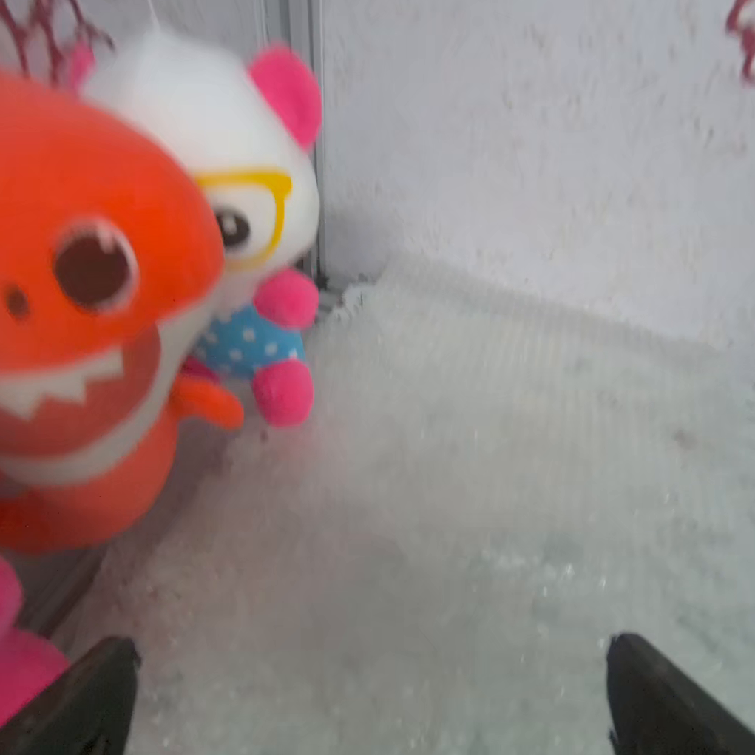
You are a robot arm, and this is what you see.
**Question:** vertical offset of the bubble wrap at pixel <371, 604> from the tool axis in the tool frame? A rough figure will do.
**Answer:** down 0.12 m

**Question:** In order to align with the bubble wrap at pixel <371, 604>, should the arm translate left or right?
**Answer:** left

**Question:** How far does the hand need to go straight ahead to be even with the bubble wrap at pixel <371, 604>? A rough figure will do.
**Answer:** 0.11 m

